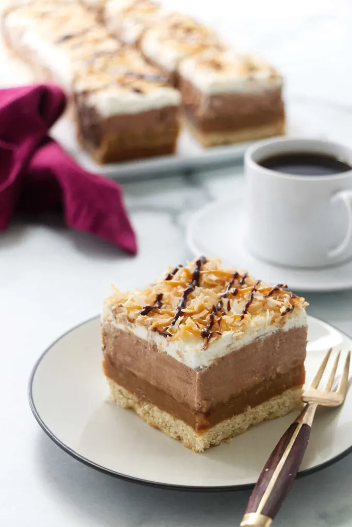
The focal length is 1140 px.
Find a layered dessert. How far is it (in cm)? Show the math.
Location: (205, 351)
Edge pixels: (103, 350), (304, 353)
Size in pixels = √((304 − 103)² + (353 − 350)²) = 201 px
Actual size ≈ 9.3 cm
Distance = focal length × actual size / size in pixels = 1140 × 9.3 / 201 = 52.7 cm
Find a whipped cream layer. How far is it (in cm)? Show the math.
Location: (204, 312)
Edge pixels: (101, 316), (304, 309)
Size in pixels = √((304 − 101)² + (316 − 309)²) = 203 px
Actual size ≈ 9.3 cm
Distance = focal length × actual size / size in pixels = 1140 × 9.3 / 203 = 52.2 cm
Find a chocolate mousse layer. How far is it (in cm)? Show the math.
Location: (210, 381)
Edge pixels: (105, 374), (303, 374)
Size in pixels = 303 − 105 = 198 px
Actual size ≈ 9.2 cm
Distance = focal length × actual size / size in pixels = 1140 × 9.2 / 198 = 53.0 cm
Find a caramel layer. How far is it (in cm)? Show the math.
Location: (217, 409)
Edge pixels: (104, 373), (301, 386)
Size in pixels = √((301 − 104)² + (386 − 373)²) = 197 px
Actual size ≈ 9.2 cm
Distance = focal length × actual size / size in pixels = 1140 × 9.2 / 197 = 53.2 cm
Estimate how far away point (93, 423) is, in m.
0.529
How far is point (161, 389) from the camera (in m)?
0.531
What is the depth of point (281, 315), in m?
0.525
